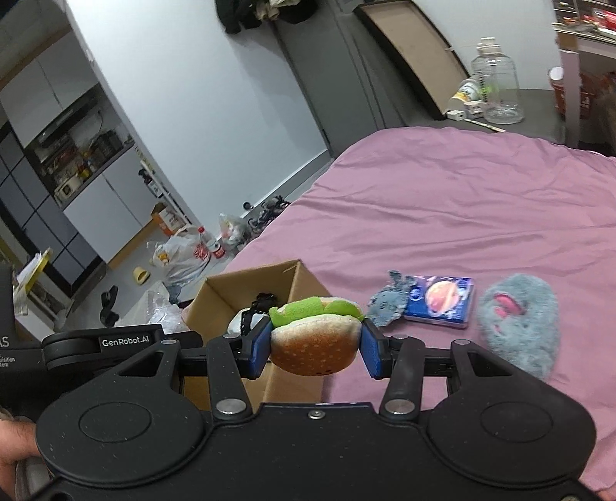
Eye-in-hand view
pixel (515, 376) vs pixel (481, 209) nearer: Pixel (515, 376)
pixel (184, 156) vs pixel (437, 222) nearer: Pixel (437, 222)
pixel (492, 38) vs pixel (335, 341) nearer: Pixel (335, 341)
